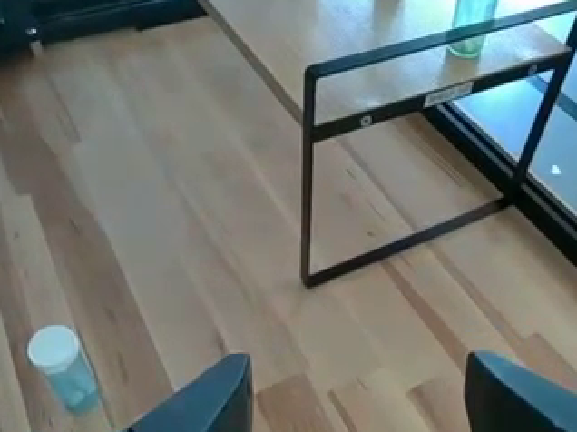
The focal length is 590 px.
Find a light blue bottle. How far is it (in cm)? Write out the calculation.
Location: (57, 356)
Edges: (46, 377), (86, 360)
Apparent size = √((86 − 46)² + (377 − 360)²) = 43 px
Physical size ≈ 2.4 cm
Distance = focal length × physical size ÷ apparent size = 590 × 2.4 ÷ 43 = 32.9 cm
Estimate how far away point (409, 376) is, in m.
0.398
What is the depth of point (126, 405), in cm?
37.4
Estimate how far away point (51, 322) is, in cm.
41.0
